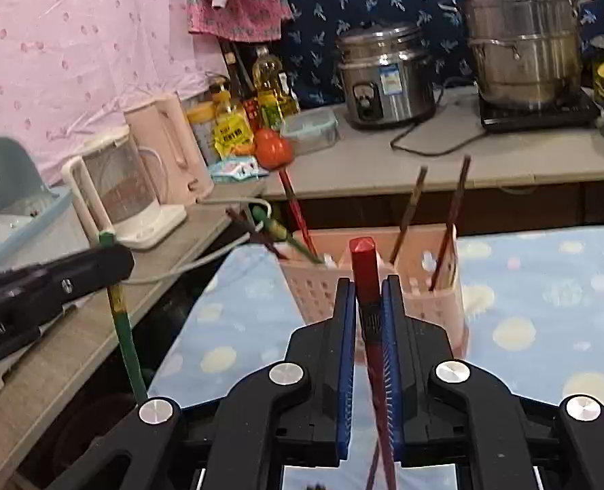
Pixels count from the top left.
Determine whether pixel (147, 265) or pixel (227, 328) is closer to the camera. pixel (227, 328)
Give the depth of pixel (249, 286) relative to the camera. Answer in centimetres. 69.0
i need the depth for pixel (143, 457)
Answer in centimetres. 5.9
